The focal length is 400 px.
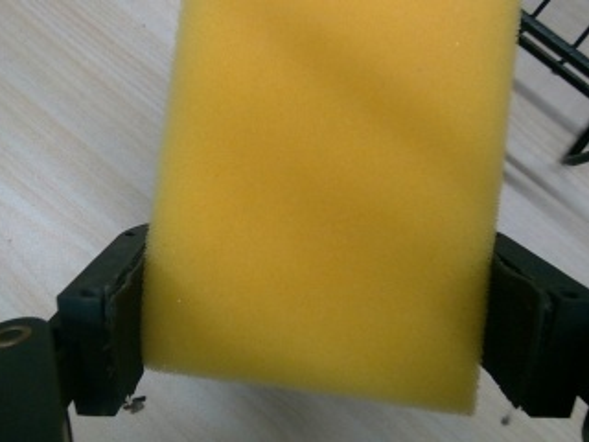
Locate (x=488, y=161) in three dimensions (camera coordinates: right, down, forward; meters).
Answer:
(0.037, -0.011, 0.078)

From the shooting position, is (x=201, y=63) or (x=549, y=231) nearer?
(x=201, y=63)

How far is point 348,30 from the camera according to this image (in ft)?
0.252

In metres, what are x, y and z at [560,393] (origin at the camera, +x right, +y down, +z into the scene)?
(0.047, 0.030, 0.073)

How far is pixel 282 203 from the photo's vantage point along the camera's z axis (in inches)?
3.02

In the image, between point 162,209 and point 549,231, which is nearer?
point 162,209

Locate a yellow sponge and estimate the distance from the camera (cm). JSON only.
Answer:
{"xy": [334, 194], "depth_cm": 7.7}

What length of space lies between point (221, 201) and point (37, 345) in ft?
0.127

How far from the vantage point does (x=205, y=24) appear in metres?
0.076

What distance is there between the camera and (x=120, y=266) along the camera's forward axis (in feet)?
0.242

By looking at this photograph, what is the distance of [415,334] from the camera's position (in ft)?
0.254

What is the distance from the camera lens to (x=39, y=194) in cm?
15.7

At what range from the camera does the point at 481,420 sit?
161 mm

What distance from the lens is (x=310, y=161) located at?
77 mm

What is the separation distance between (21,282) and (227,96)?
132 mm

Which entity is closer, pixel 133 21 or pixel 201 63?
pixel 201 63

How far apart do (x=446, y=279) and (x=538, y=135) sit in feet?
0.444

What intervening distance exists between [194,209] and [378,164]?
0.119 feet
